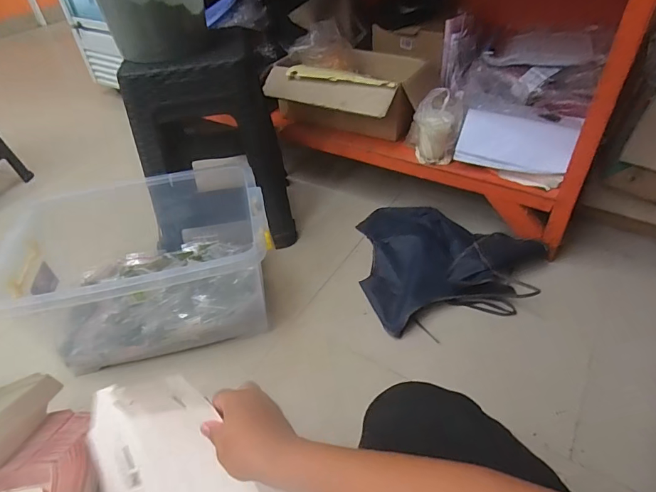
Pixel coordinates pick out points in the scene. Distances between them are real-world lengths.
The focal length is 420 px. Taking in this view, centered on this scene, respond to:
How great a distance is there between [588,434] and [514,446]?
392 mm

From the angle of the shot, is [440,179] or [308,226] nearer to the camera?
[440,179]

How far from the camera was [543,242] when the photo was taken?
3.559 ft

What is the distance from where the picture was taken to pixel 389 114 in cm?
119.4

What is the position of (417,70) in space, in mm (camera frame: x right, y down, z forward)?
(279, -548, 1305)

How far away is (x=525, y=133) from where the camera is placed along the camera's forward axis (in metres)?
1.037

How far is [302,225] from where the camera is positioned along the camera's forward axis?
4.238 feet

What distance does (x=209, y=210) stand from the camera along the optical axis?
3.811ft

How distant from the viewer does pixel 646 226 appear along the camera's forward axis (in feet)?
3.578

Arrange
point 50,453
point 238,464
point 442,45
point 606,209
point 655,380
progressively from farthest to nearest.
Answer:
point 442,45 → point 606,209 → point 655,380 → point 50,453 → point 238,464

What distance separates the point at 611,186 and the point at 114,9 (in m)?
1.208

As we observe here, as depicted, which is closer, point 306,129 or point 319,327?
point 319,327

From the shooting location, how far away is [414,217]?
1288 mm

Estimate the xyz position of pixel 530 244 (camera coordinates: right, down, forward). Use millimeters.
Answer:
(546, -3, 1127)

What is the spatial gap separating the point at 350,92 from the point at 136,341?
0.828 m

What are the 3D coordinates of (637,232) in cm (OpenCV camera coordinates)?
(83.3, -3.7, 112.2)

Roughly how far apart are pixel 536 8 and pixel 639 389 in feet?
4.270

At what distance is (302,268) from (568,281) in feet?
2.221

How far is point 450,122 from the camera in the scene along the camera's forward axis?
107.0 cm

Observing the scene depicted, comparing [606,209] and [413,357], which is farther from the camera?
[606,209]

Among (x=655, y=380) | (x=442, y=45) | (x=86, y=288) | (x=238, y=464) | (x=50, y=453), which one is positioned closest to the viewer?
(x=238, y=464)

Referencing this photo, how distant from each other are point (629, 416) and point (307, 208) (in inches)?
37.79

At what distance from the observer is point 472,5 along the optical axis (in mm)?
1596
